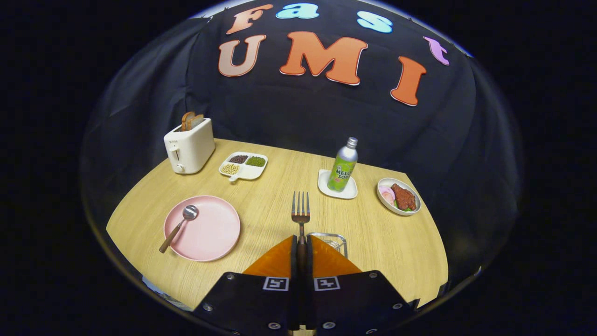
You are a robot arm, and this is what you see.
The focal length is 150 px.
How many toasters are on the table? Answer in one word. One
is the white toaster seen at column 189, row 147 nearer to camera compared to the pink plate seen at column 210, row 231 Nope
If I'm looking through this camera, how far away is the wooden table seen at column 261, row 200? 41.8 cm
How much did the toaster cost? I can't tell the toaster's price from the photo.
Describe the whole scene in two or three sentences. A fisheye view shows a light wooden table set with tableware, food and a small appliance in front of a dark cloth backdrop. Large colorful letters are fixed to the backdrop. A gripper reaches in from the bottom of the picture.
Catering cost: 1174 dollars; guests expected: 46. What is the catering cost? The catering cost is 1174 dollars.
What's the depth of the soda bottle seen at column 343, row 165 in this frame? 42.0 cm
